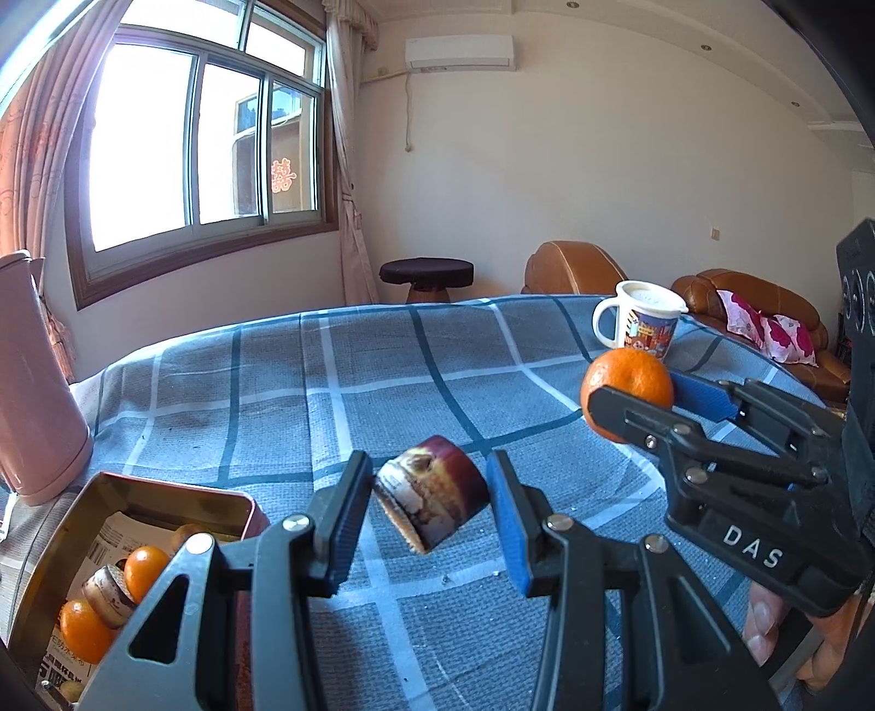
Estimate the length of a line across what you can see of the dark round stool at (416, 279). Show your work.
Physical size ≈ 55.4 cm
Opposite edges: (383, 281), (473, 278)
Apparent size = sqrt((473 - 383)^2 + (281 - 278)^2) = 90 px
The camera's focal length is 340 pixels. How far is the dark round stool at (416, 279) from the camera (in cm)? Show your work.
Distance = focal length * physical size / apparent size = 340 * 55.4 / 90 = 209.3 cm
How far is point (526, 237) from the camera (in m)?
2.21
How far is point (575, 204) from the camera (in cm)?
201.2
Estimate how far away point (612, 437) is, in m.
0.14
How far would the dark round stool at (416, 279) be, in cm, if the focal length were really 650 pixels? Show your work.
Distance = focal length * physical size / apparent size = 650 * 55.4 / 90 = 400.1 cm
